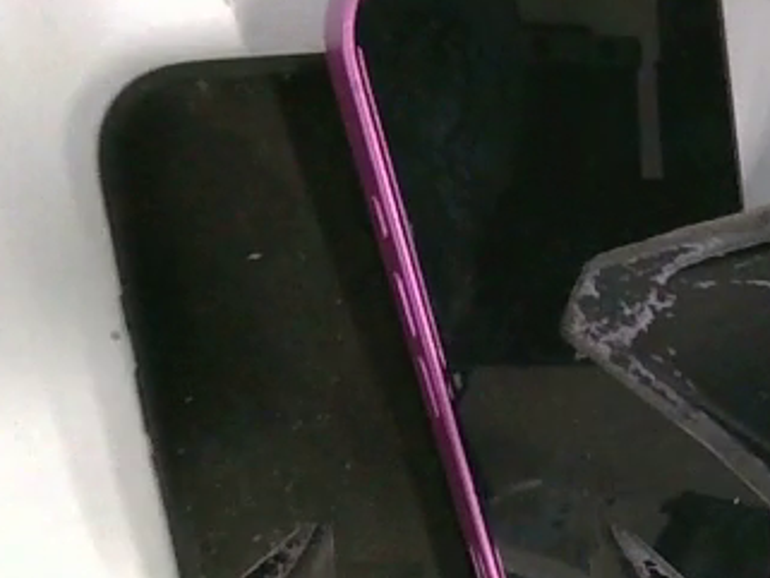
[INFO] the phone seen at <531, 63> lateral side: Right.
